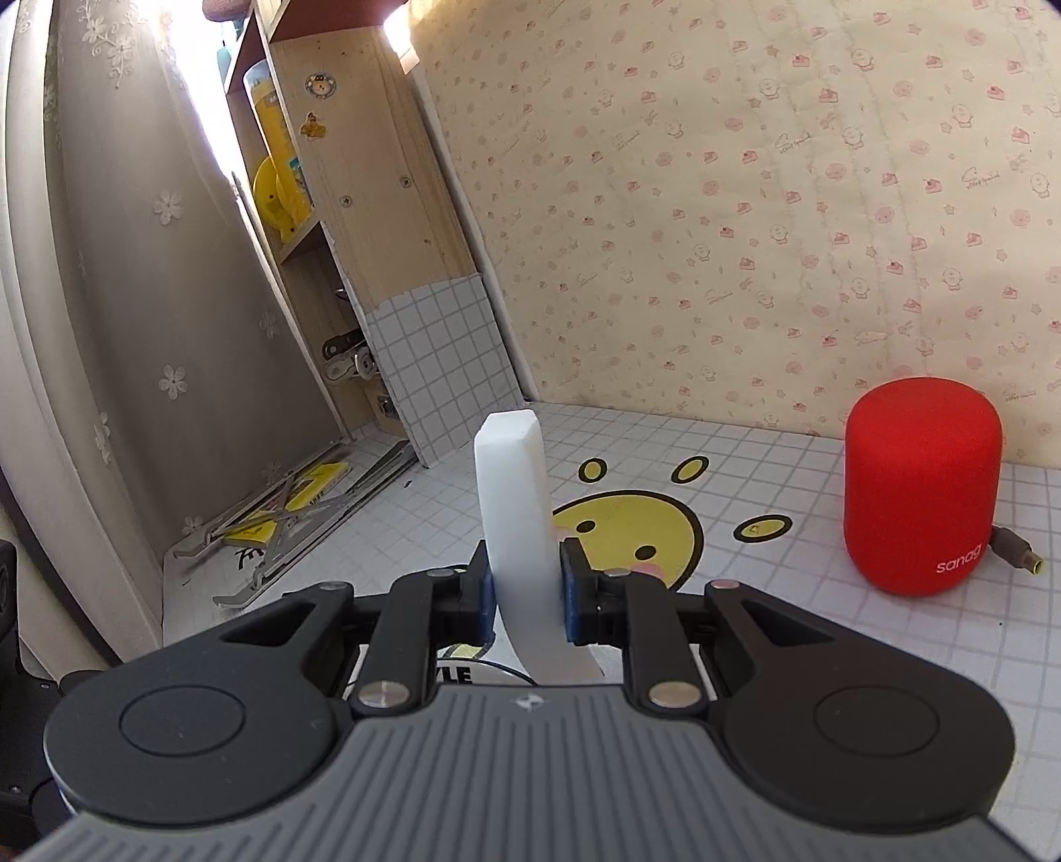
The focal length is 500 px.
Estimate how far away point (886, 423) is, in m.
0.165
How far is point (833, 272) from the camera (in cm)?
24.2
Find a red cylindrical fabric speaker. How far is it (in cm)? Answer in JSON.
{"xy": [922, 447], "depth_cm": 14.4}
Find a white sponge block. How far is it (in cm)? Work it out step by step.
Pixel: (510, 456)
Opposite edges: (489, 562), (559, 544)
Size in pixels = sqrt((559 - 489)^2 + (562 - 544)^2) = 72 px
Real size ≈ 1.6 cm
Depth = focal length * real size / size in pixels = 500 * 1.6 / 72 = 11.1 cm
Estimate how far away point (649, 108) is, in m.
0.259
